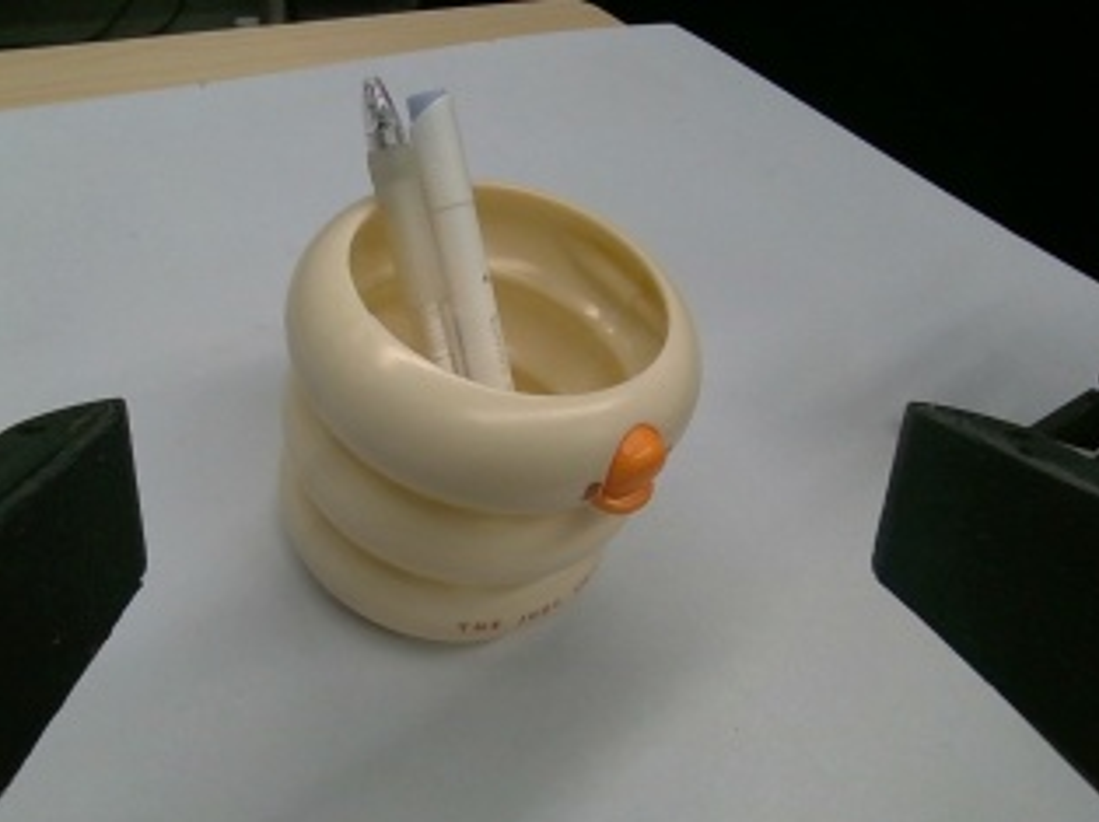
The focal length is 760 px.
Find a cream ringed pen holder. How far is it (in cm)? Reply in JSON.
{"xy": [488, 421], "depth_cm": 15.4}
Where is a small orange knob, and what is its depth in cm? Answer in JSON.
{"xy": [628, 470], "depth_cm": 16.1}
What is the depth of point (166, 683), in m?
0.198
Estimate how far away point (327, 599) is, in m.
0.223
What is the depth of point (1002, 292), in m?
0.426
